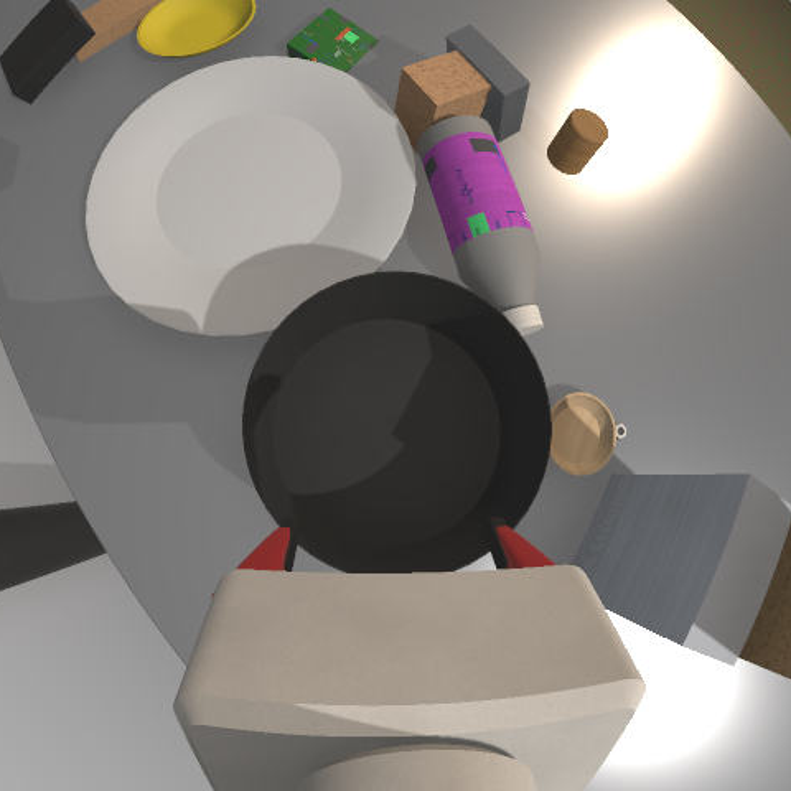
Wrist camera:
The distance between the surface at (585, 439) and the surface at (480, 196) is 7.0 in.
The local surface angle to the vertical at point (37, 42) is 72 degrees.
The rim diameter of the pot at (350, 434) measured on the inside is 6.2 in.
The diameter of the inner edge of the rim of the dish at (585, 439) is 2.1 in.
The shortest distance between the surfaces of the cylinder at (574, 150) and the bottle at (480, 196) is 2.3 in.
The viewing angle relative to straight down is 10 degrees.
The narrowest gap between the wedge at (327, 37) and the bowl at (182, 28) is 1.7 in.
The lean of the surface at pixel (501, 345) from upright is 4 degrees.
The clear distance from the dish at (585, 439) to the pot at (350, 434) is 1.0 in.
